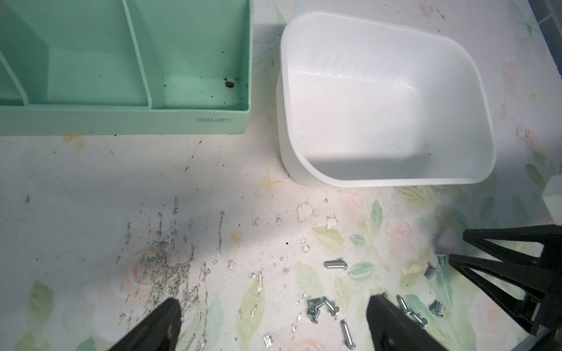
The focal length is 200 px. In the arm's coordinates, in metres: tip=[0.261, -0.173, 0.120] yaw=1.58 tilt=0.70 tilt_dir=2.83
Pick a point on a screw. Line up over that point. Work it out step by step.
Screw: at (338, 263)
Going straight down, the gripper lands at: (247, 260)
Offset right in the image ≈ 0.101 m
Offset up in the image ≈ -0.006 m
Image right, in the arm's axes = (cos(yaw), sin(yaw)) = (cos(1.58), sin(1.58)) = (-0.009, 1.000)
Image up, in the arm's axes = (-sin(yaw), cos(yaw)) = (-1.000, -0.009)
Move = offset right × image right + offset up × image up = 0.101 × (-0.009, 1.000) + (-0.006) × (-1.000, -0.009) = (0.005, 0.101) m
New position = tip + move = (0.261, -0.173) + (0.005, 0.101) = (0.266, -0.072) m
Distance to move = √(0.005² + 0.101²) = 0.101 m
Lined up before moving (within 0.02 m)? 0.101 ≥ 0.02, so no
